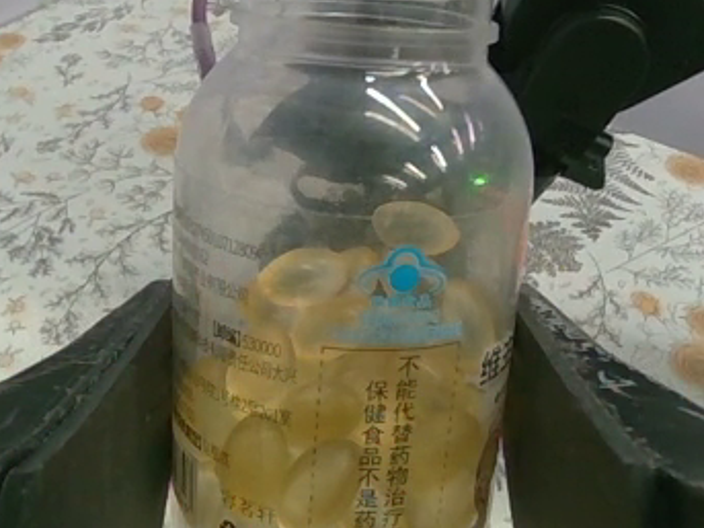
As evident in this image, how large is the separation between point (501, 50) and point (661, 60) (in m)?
0.051

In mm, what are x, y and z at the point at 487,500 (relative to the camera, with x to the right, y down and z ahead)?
(20, 34, 131)

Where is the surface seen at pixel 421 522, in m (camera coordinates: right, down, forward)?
(0.009, 0.034, 0.120)

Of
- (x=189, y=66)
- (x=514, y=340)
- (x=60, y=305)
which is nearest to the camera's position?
(x=514, y=340)

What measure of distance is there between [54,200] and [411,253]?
543mm

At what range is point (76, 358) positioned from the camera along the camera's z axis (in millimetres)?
107

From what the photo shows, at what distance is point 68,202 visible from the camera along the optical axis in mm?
602

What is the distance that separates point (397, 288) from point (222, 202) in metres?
0.024

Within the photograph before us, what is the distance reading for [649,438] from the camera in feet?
0.278

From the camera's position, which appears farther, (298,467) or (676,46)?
(676,46)

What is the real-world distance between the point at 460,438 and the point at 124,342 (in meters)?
0.046

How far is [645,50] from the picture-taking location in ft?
0.874

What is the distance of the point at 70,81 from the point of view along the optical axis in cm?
72.0

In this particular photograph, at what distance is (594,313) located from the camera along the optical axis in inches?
22.30

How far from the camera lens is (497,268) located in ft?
0.374

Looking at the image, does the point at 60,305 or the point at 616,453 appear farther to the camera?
the point at 60,305

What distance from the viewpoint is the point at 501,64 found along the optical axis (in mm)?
290

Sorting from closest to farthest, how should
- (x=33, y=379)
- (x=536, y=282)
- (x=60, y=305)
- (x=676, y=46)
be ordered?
(x=33, y=379) → (x=676, y=46) → (x=60, y=305) → (x=536, y=282)

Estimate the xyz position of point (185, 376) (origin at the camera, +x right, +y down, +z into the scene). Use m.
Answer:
(-0.023, 0.015, 0.122)

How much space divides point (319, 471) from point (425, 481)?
14mm

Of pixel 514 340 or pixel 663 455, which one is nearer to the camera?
pixel 663 455

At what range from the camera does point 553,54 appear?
269mm

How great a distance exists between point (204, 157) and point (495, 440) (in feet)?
0.187
